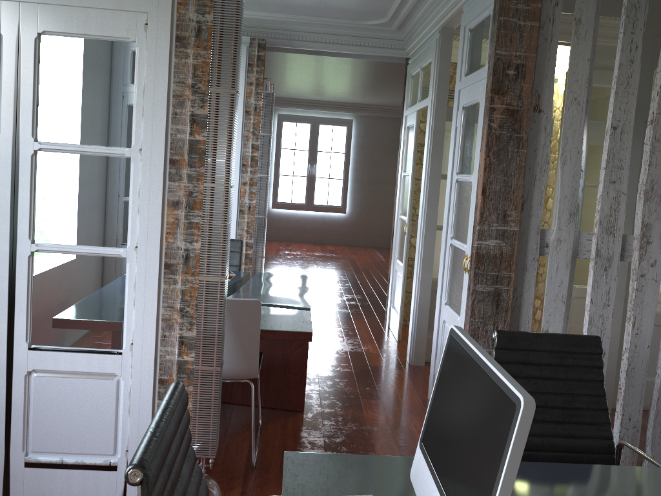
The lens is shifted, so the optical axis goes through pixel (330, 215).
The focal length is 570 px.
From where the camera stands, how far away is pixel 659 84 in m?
2.46

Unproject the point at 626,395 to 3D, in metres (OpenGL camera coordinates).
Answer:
(1.33, -0.81, -2.56)

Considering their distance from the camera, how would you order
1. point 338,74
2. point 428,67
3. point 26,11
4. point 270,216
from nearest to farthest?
point 26,11, point 428,67, point 338,74, point 270,216

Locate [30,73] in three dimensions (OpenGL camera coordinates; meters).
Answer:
(-1.25, 0.59, -2.37)

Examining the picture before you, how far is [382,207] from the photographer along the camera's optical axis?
40.2 ft

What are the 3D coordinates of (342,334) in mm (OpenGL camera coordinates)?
(116, -1155, -5556)

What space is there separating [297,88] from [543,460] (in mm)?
8941

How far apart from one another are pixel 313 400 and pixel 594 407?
2165 millimetres

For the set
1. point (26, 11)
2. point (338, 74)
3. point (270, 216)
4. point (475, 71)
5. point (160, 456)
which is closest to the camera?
point (160, 456)

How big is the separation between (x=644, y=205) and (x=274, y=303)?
7.56 ft

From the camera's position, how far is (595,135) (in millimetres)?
4868

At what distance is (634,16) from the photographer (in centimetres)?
242

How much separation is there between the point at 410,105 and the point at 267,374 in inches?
122

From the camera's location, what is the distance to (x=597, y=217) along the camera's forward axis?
250 cm

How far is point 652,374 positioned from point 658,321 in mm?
406

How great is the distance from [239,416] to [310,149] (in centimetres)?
875

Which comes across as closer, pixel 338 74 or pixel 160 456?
pixel 160 456

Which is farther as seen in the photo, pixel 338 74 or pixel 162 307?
pixel 338 74

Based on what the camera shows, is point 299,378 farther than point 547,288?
Yes

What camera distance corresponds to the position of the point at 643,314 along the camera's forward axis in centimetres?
254

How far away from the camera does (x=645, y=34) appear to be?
386cm

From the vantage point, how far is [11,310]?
2.45m

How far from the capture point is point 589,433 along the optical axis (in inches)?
83.7
